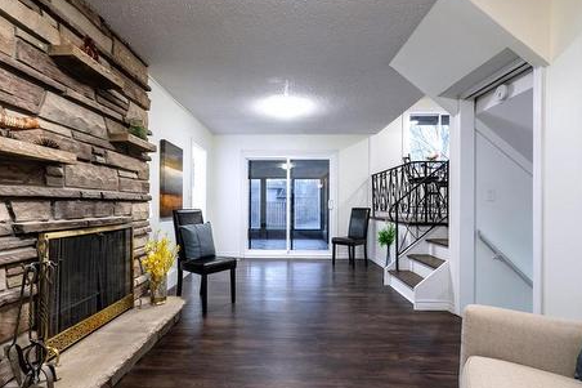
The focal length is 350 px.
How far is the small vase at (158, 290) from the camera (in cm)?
304.7
